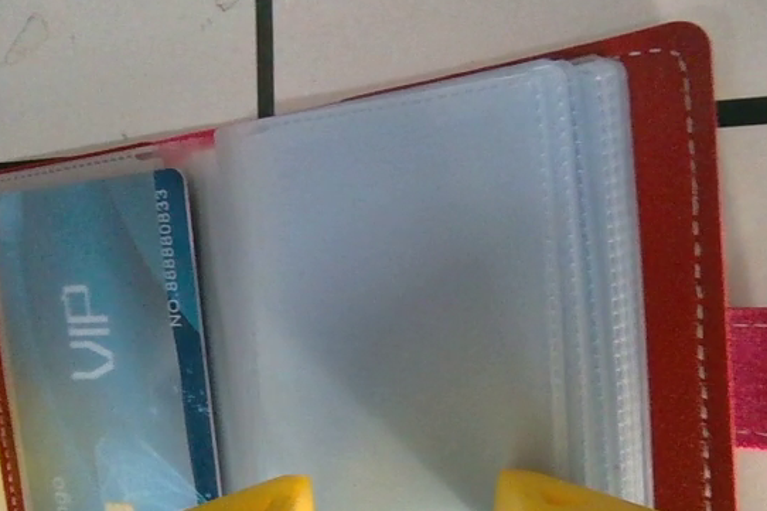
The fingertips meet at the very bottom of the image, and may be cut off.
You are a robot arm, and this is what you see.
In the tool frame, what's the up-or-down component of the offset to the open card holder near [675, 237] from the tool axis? up by 0.044 m
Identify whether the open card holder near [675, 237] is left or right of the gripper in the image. right
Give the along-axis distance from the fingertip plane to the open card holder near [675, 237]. 0.010 m
